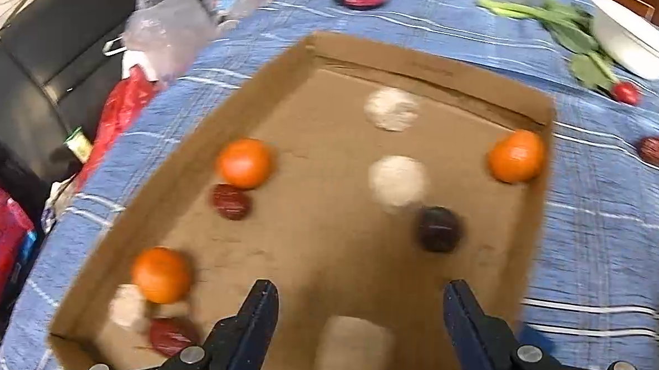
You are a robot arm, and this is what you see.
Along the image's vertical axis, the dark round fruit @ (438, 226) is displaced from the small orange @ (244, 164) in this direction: down.
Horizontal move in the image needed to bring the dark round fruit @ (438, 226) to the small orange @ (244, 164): left.
